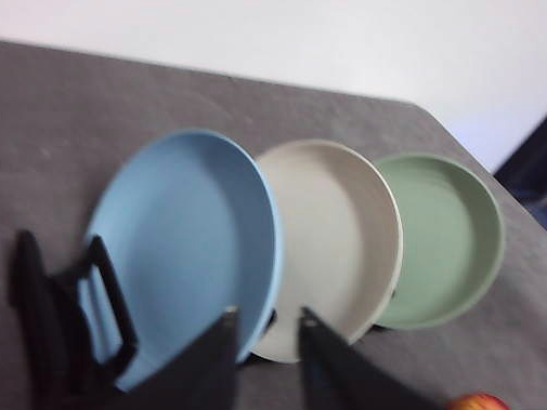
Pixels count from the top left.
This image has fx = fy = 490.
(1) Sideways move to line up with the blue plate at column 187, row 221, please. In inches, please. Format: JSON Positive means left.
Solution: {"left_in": 2.5}
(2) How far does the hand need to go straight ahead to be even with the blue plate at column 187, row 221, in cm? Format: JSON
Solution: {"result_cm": 25.2}
